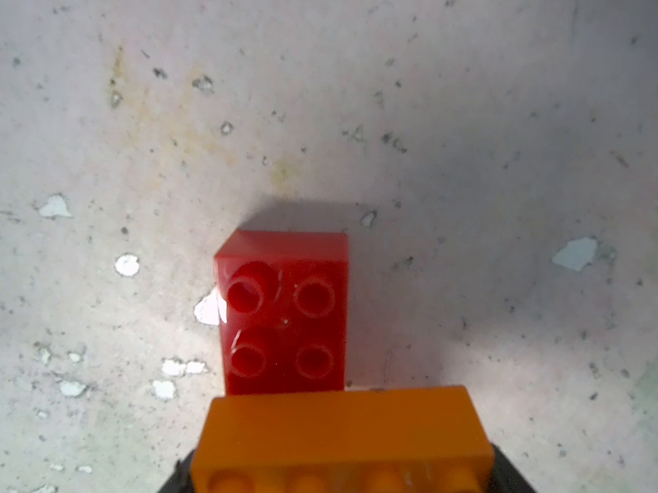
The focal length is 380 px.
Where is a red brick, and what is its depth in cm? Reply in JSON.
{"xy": [285, 315], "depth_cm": 8.9}
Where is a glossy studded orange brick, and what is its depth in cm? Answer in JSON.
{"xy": [344, 436], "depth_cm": 8.2}
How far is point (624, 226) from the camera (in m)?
0.107
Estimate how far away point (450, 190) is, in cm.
10.5
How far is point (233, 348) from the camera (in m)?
0.088
